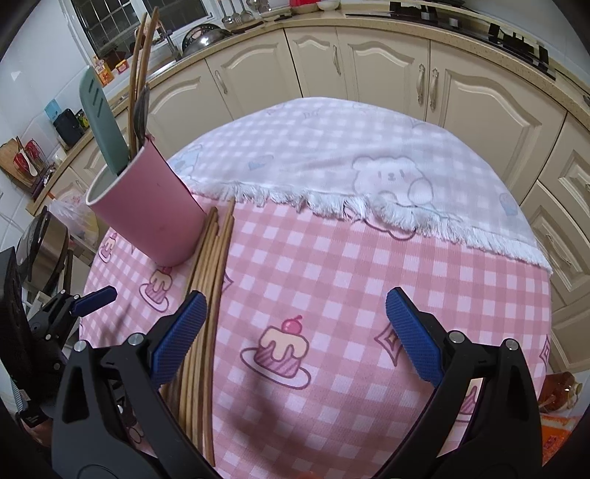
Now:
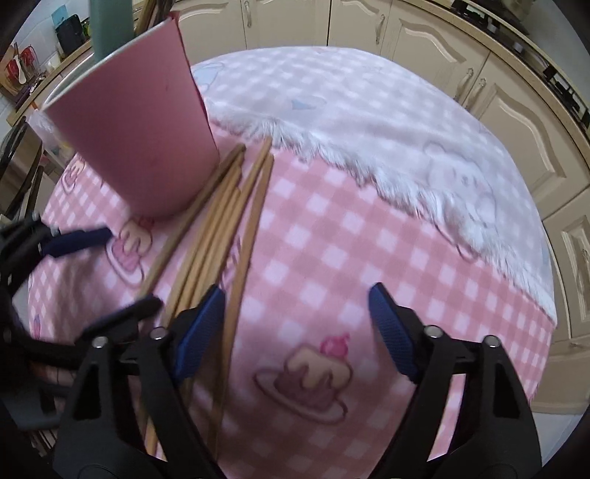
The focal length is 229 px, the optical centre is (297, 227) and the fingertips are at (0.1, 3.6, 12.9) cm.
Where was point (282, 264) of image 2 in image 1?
[251, 276]
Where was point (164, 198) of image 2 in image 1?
[174, 250]
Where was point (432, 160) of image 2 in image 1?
[358, 171]
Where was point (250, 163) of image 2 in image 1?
[223, 217]
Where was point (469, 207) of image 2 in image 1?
[399, 196]
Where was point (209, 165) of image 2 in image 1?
[200, 223]
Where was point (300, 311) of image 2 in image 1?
[265, 304]
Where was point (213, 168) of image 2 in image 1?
[203, 225]
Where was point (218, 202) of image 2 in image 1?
[206, 246]
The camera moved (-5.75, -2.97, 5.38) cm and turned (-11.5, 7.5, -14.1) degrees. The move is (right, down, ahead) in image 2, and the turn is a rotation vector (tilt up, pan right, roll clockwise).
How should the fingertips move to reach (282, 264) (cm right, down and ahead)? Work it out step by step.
Same point in image 1: (251, 276)
Lens distortion: small
With the camera's turn undone = (251, 276) rotated by (11.5, -7.5, 14.1) degrees = (215, 214)
Disparity in x = 215 - 282 = -67 px
Pixels from centre = 215 - 297 = -82 px
Depth = (focal length × move right - pixels from centre × move ahead) / disparity = (229 × (-5.75) - (-82) × 5.38) / (-67) = (-1316.75 - (-441.16)) / (-67) = -875.59 / (-67) = 13.1 cm
Right of the camera = (x - centre x) × depth / focal length = (282 - 297) × 13.1 / 229 = -0.9 cm
Down from the camera = (y - centre y) × depth / focal length = (264 - 227) × 13.1 / 229 = 2.1 cm
Offset = (right, down, depth) - fingertips = (-0.9, 2.1, 13.1) - (0.1, 3.6, 12.9) = (-1.0, -1.5, 0.2) cm
Between the fingers? maybe
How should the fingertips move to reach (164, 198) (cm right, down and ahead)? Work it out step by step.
Same point in image 1: (174, 250)
Lens distortion: too large to triangulate
Estimated depth ≈ 12.0 cm
Right of the camera ≈ -8.0 cm
Down from the camera ≈ -1.7 cm
Offset = (right, down, depth) - fingertips = (-8.0, -1.7, 12.0) - (0.1, 3.6, 12.9) = (-8.1, -5.3, -0.9) cm
Between the fingers? no
